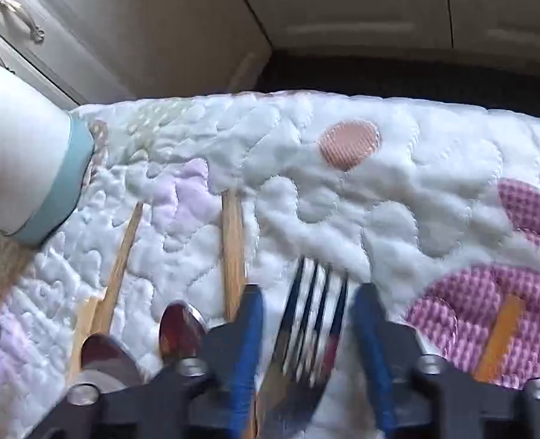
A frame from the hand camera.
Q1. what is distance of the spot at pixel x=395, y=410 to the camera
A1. Maybe 6.7cm.

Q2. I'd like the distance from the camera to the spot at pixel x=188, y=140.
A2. About 18.8cm from the camera.

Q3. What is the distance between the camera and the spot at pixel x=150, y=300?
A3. Depth: 16.1cm.

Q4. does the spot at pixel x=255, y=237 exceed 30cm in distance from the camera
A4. No

